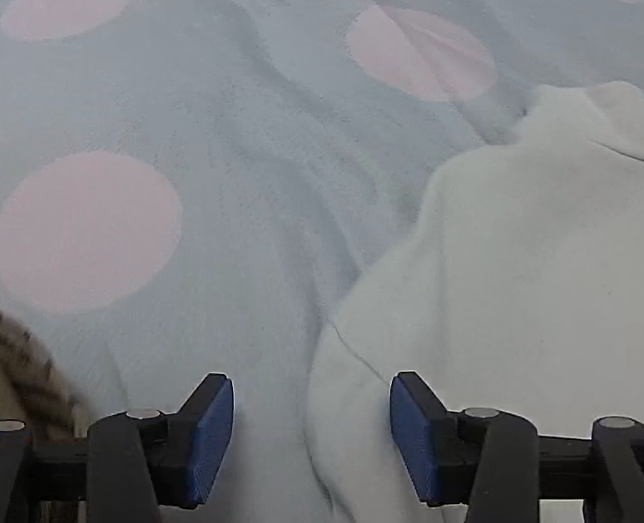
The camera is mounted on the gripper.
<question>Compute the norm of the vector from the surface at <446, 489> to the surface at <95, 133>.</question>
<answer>206 mm</answer>
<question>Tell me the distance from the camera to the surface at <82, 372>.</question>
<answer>190 mm</answer>
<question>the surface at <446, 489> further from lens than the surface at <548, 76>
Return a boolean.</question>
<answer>False</answer>
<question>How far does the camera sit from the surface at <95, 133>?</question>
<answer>245 mm</answer>
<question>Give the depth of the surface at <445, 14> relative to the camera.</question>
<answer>307 mm</answer>
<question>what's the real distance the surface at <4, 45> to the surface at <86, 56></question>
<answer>51 mm</answer>
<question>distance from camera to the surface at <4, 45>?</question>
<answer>274 mm</answer>
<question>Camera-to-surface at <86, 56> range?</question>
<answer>271 mm</answer>
